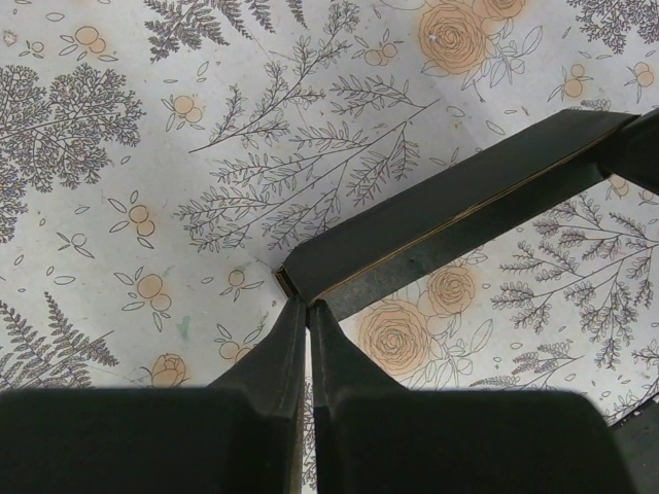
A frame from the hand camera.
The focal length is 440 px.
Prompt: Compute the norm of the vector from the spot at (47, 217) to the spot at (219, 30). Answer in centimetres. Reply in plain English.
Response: From the spot at (47, 217) to the spot at (219, 30) it is 13.0 cm.

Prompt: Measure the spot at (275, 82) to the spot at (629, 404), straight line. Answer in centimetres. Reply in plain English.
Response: The direct distance between the spot at (275, 82) and the spot at (629, 404) works out to 26.6 cm.

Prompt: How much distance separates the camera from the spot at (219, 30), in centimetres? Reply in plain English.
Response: The spot at (219, 30) sits 23.2 cm from the camera.

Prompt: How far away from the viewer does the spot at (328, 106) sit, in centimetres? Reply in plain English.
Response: The spot at (328, 106) is at a depth of 23.7 cm.

